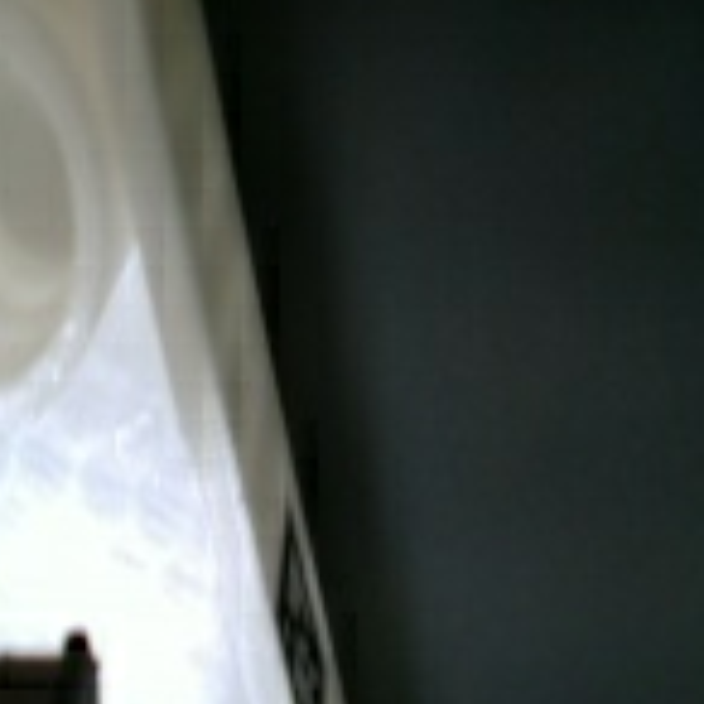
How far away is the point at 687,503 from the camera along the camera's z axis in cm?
14.0

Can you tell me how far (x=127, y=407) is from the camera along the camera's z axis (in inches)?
5.12

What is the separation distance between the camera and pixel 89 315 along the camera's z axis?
12.7 centimetres

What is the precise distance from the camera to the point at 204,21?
4.73 inches

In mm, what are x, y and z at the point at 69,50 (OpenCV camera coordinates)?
(-44, -26, 118)

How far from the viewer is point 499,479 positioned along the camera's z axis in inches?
5.48

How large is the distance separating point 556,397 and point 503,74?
1.37 inches

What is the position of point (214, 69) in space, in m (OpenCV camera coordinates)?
(-0.022, -0.026, 0.122)

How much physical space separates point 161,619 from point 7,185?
0.163 feet

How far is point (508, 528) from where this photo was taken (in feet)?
0.46

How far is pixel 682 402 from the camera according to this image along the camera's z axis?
136 mm

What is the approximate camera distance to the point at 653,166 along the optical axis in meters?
0.13

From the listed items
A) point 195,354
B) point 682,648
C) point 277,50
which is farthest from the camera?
point 682,648

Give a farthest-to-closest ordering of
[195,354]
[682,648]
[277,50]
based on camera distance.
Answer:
[682,648]
[277,50]
[195,354]

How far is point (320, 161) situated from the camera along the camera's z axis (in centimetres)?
12.6

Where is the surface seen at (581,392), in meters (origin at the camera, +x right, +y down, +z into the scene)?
(0.041, 0.004, 0.136)

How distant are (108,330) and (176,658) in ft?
0.12

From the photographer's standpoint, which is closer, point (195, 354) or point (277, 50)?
point (195, 354)

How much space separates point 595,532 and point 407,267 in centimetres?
4.6

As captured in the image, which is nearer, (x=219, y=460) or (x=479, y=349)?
(x=219, y=460)

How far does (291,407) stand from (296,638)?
2.2 cm

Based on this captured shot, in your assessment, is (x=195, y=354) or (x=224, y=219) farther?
(x=224, y=219)

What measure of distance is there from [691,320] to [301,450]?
0.229 feet
